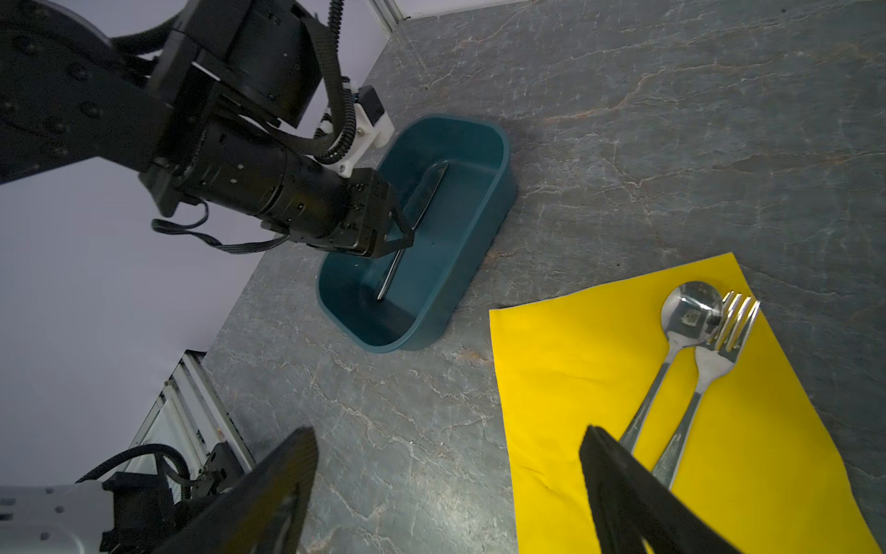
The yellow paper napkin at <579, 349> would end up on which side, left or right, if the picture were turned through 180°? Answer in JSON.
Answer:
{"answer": "left"}
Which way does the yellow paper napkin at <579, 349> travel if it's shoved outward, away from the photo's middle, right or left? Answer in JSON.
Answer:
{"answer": "right"}
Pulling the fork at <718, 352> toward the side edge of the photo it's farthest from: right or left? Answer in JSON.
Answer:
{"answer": "left"}
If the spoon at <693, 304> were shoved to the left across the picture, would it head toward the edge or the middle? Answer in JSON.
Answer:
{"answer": "the middle"}
